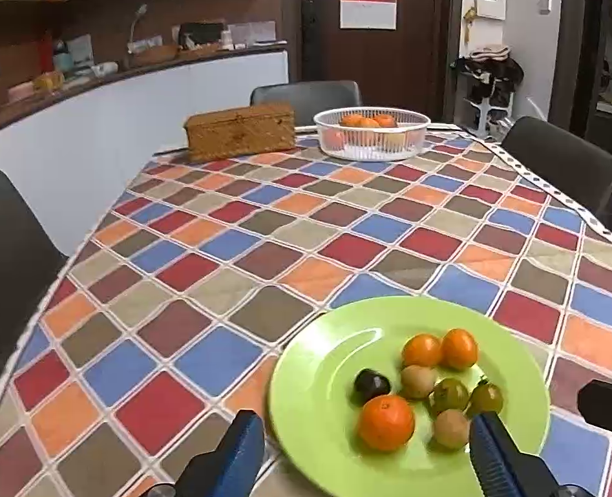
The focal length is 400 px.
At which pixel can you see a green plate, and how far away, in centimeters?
(320, 394), 29.3 centimeters

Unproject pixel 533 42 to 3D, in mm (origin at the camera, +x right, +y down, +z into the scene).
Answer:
(1112, -1149, 1643)

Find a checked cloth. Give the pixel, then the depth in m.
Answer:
[242, 265], 0.487 m

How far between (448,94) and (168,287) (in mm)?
2175

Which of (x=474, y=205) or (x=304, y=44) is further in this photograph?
(x=304, y=44)

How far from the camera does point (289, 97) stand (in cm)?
122.7

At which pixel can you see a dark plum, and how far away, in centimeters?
(371,386), 27.8 centimeters

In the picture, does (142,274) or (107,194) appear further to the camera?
(107,194)

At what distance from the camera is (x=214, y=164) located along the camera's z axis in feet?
2.850

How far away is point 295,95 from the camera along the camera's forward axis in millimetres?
1231

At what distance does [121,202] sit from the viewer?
2.443 feet

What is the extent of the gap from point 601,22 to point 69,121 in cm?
232.8

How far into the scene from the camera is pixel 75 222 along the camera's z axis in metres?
1.359

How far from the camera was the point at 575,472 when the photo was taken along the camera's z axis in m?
0.206

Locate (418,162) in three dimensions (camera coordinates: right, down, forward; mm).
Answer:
(228, -184, 796)

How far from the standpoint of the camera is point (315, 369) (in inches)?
12.22

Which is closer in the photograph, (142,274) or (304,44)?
(142,274)

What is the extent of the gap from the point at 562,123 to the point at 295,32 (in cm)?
143.5

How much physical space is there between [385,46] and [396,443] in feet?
7.747

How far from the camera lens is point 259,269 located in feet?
1.557

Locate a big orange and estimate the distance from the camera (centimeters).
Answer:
(386,423), 23.7 centimeters
